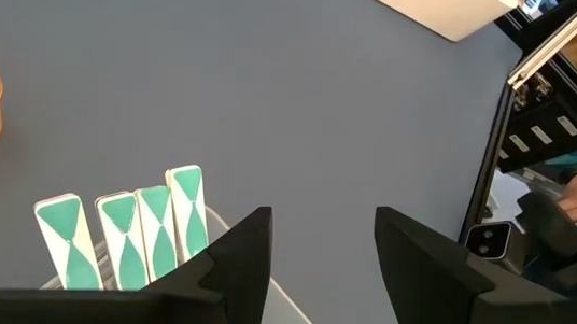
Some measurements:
What is the depth value of the surface at (402,306)?
Options: 14.7 cm | 8.6 cm | 25.1 cm | 42.8 cm
8.6 cm

How far back from the lens is the surface at (223,128)?
Options: 27.8 cm | 19.0 cm
27.8 cm

Which of the two, the surface at (88,157) or the surface at (197,20), is further from the camera?
Options: the surface at (197,20) | the surface at (88,157)
the surface at (197,20)

Please estimate how far the surface at (88,157) lies from the surface at (93,42).
Options: 5.0 cm | 16.1 cm | 9.0 cm
9.0 cm

Is it the case that the surface at (350,149) lies farther from the camera than the surface at (93,42)?
Options: No | Yes
Yes

What depth would a depth sensor at the camera report for the surface at (64,228)?
Options: 12.6 cm | 7.1 cm | 4.0 cm | 22.3 cm
12.6 cm

Estimate how far the surface at (402,306) lies from the surface at (350,149) in the physical scene.
Options: 15.4 cm | 25.5 cm
25.5 cm

